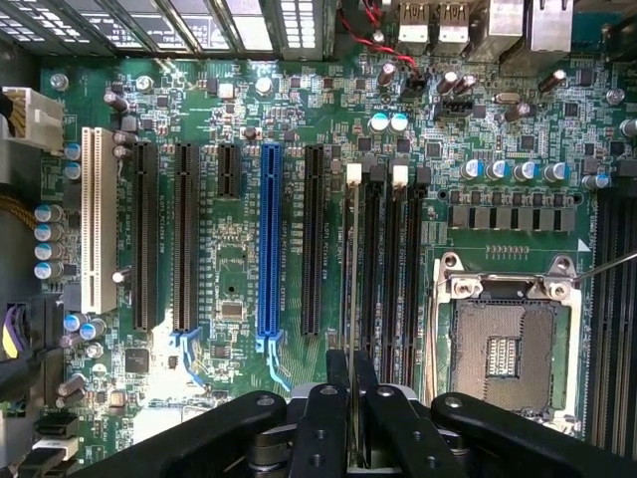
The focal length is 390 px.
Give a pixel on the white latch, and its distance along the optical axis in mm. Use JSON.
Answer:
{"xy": [354, 174], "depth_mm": 174}

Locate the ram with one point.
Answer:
(354, 289)

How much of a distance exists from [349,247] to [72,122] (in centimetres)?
15.0

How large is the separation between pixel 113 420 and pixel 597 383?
242 millimetres

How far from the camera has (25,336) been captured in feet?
0.552

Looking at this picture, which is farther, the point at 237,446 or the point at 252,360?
the point at 252,360

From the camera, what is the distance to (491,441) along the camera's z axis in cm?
8.9

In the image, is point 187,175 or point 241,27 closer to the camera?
point 241,27

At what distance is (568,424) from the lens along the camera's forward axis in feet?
0.638

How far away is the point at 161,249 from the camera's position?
0.194 meters

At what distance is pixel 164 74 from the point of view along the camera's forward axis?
7.50 inches

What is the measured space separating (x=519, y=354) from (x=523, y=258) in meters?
0.047

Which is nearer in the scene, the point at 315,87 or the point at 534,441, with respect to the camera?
the point at 534,441

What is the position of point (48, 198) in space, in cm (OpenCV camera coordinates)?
(-13.4, -2.2, 19.3)

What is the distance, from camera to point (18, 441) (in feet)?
0.630

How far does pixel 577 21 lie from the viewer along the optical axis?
0.580 feet

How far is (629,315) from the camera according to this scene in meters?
0.191

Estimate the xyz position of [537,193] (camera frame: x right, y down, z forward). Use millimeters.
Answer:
(108, -24, 191)

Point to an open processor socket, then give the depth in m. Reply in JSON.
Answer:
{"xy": [502, 349], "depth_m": 0.193}

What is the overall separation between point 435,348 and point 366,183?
8.3cm
